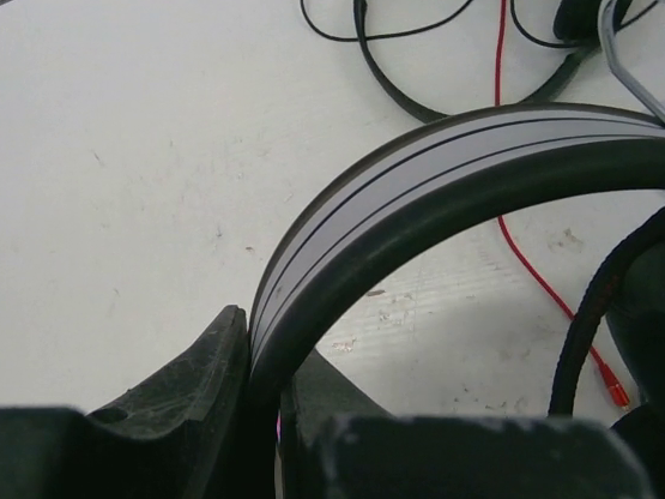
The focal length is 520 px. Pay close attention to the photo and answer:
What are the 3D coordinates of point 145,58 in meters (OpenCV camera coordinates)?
(-0.159, -0.162, 0.428)

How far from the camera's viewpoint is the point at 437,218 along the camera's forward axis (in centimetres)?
8.0

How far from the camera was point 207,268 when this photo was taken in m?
0.38

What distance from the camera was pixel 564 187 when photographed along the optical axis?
0.08 meters

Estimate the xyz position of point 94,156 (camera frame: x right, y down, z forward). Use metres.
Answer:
(-0.202, -0.079, 0.421)

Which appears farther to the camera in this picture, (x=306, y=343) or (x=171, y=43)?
(x=171, y=43)

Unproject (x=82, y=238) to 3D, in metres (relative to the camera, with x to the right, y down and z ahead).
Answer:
(-0.207, -0.010, 0.410)

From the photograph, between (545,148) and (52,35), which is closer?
(545,148)

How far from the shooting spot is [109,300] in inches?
15.55

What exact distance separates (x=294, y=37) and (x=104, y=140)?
17.8 centimetres

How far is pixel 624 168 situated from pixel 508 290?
0.887ft

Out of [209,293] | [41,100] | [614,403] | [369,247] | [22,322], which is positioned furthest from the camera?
[41,100]

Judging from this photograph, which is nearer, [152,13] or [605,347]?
[605,347]

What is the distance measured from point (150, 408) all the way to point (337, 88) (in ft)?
1.14

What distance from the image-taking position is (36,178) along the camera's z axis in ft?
1.41

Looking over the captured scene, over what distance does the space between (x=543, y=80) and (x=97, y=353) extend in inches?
14.84

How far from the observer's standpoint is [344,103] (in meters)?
0.38

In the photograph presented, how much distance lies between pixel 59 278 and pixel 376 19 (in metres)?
0.32

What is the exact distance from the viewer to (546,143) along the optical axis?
3.36 inches

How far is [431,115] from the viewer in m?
0.36

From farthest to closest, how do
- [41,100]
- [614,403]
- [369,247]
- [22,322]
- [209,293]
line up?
1. [41,100]
2. [22,322]
3. [209,293]
4. [614,403]
5. [369,247]

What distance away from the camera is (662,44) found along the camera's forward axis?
348 mm

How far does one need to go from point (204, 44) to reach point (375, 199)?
0.38 meters
